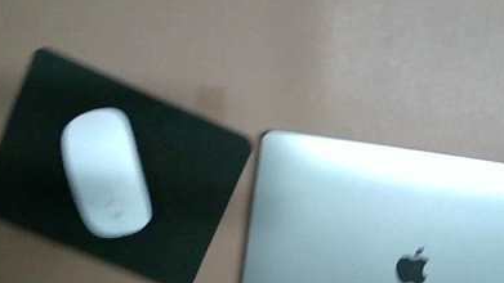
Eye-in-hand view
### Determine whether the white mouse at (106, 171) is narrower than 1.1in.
nope

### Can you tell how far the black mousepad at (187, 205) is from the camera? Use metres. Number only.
0.454

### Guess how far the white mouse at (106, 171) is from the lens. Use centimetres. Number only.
42.6

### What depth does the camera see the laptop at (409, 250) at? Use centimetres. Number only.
46.0

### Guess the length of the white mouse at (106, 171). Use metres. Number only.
0.111

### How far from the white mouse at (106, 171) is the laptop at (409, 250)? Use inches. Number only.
11.0

